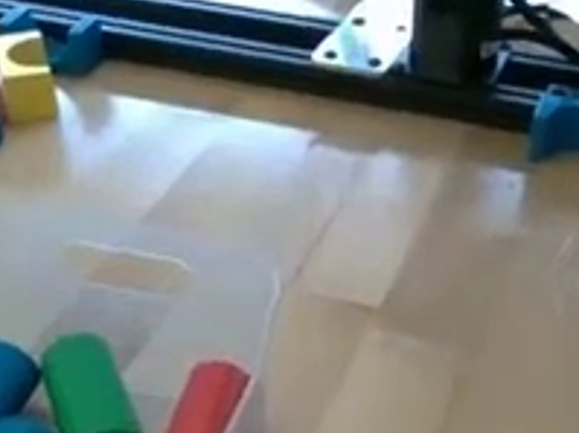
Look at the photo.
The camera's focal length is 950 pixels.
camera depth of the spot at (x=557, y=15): 717 millimetres
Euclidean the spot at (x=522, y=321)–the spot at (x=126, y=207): 223 millimetres
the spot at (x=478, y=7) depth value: 576 millimetres
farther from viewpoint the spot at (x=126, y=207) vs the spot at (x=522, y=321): the spot at (x=126, y=207)
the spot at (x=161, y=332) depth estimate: 441 millimetres
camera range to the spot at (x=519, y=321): 442 millimetres
